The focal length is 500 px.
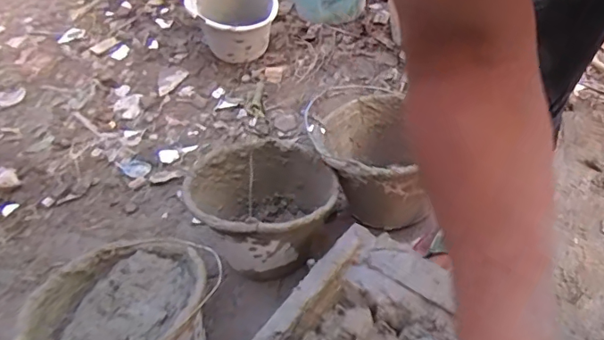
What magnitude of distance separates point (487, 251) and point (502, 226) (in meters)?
0.019

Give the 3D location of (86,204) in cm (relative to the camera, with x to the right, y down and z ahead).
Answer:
(-52.7, 8.2, 138.8)

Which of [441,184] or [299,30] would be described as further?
[299,30]

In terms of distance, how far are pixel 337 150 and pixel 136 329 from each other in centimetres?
54.3

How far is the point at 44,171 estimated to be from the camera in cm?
149.1

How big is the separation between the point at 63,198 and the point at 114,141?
0.681 ft

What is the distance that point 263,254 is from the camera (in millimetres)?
1044

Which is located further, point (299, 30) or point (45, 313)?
point (299, 30)

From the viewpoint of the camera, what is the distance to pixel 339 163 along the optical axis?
1019 millimetres

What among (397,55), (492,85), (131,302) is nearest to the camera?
(492,85)

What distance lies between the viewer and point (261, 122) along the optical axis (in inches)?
58.11

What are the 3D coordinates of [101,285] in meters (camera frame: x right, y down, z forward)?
(-0.335, 0.195, 0.953)

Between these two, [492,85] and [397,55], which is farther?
[397,55]

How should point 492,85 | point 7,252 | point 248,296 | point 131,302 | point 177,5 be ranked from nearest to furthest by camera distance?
point 492,85
point 131,302
point 248,296
point 7,252
point 177,5

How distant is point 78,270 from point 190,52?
1.010 m

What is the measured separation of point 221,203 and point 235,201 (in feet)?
0.139

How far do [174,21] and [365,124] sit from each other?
108.2 cm

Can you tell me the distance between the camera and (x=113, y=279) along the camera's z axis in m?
0.948

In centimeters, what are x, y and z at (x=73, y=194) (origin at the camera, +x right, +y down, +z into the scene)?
(-57.3, 5.6, 142.0)

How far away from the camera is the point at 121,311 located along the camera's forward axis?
35.72 inches

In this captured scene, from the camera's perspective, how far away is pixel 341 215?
3.960ft

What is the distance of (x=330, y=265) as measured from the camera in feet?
3.072

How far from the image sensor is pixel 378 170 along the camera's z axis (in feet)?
3.174
